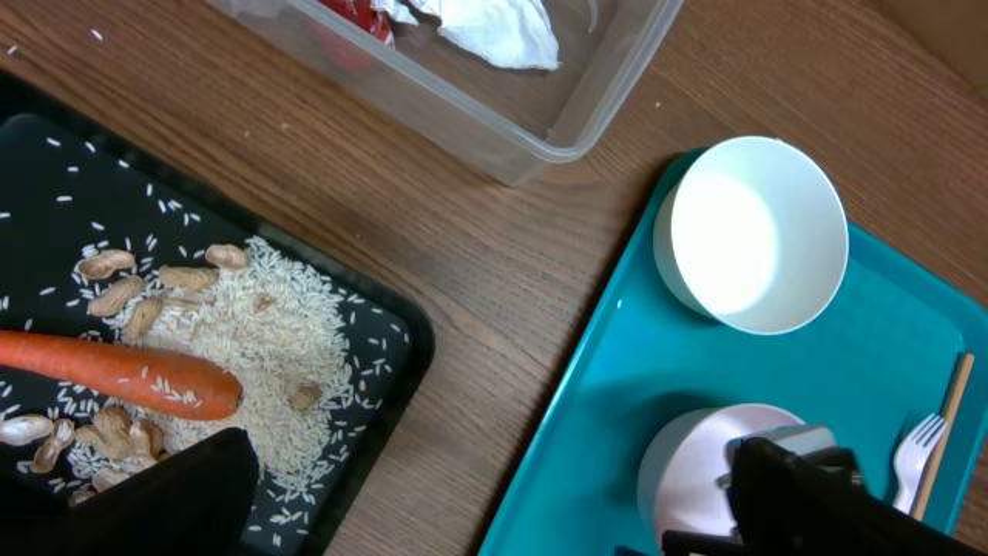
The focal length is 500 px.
measured fingertip distance to the carrot (cm):
25
the black tray located at [53, 226] lateral offset from jaws (cm):
left by 24
forward gripper travel left to the teal tray located at [856, 371] (cm):
23
L/R of the teal tray located at [856, 371] w.r.t. gripper:
right
